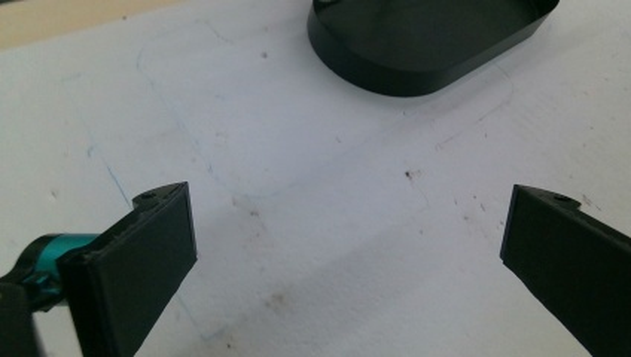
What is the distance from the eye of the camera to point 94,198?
0.197 metres

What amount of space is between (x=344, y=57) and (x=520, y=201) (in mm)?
198

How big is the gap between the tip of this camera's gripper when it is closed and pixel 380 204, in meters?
0.116

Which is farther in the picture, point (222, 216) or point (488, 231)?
point (488, 231)

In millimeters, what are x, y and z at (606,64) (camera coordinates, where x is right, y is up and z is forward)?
(308, 121, 340)

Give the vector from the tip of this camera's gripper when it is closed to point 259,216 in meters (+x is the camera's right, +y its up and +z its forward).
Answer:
(-0.045, -0.017, 0.093)

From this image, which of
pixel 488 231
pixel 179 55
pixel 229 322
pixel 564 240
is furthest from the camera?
pixel 179 55

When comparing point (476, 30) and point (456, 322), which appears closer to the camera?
point (456, 322)

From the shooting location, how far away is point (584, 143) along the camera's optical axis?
28.0 centimetres

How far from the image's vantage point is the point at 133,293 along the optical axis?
0.065m

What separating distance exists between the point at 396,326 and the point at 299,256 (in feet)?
0.228

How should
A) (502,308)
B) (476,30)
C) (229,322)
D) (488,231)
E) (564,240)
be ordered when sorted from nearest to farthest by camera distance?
(564,240) < (229,322) < (502,308) < (488,231) < (476,30)

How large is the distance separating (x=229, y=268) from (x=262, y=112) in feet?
0.388

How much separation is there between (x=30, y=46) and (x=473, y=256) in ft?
1.175

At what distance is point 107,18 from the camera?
270mm

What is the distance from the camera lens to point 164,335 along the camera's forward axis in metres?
0.169

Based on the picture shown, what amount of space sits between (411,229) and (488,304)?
65 millimetres

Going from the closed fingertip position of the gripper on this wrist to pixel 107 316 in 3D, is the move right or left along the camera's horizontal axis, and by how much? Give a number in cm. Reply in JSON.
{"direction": "left", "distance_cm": 4.7}

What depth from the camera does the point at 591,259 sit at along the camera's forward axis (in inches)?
2.76

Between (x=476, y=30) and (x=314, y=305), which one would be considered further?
(x=476, y=30)

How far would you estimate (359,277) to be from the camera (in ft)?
0.649

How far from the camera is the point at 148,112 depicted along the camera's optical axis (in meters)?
0.231

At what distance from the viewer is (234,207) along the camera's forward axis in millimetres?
207

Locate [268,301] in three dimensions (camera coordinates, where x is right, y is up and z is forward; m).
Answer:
(-0.027, -0.070, 0.184)

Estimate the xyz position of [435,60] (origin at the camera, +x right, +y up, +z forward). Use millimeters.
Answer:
(113, 112, 303)

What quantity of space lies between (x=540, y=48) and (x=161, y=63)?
0.371m

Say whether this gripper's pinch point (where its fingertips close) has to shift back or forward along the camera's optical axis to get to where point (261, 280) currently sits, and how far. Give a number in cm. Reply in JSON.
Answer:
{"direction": "forward", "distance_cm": 7.6}
